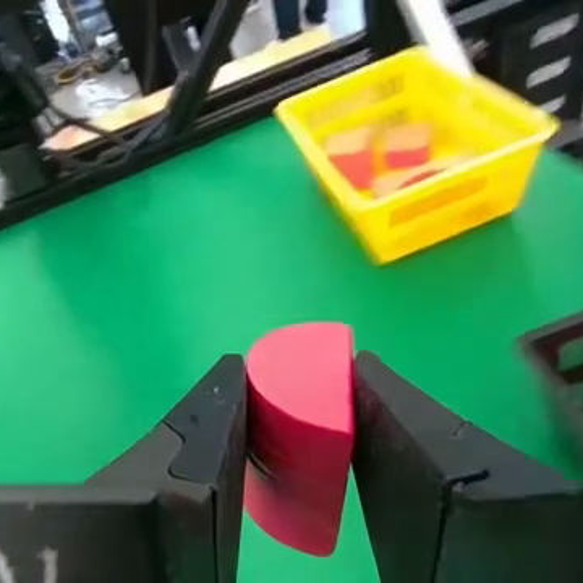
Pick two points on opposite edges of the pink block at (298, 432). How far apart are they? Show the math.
True size: about 4.2 cm
Edges: (297, 549), (300, 324)
Size in the image = sqrt((300 - 297)^2 + (549 - 324)^2) = 225 px
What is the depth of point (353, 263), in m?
0.323
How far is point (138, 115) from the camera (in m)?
0.581
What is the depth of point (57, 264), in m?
0.413
